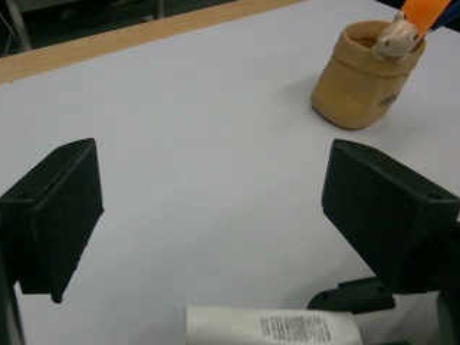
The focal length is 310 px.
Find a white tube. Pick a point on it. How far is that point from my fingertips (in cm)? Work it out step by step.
Where the fingertips would meet: pixel (205, 159), depth ≈ 10.8 cm
White tube: pixel (219, 327), depth ≈ 14.9 cm
Ahead = object depth − fingertip depth = 14.9 − 10.8 = 4.1 cm
Right of the fingertips ≈ 0.9 cm
Down from the fingertips ≈ 7.9 cm
Straight-line distance = √(ahead² + right² + down²) = √(4.1² + 0.9² + 7.9²) = 8.9 cm
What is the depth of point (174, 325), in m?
0.185
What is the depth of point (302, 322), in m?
0.156
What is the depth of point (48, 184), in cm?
7.5
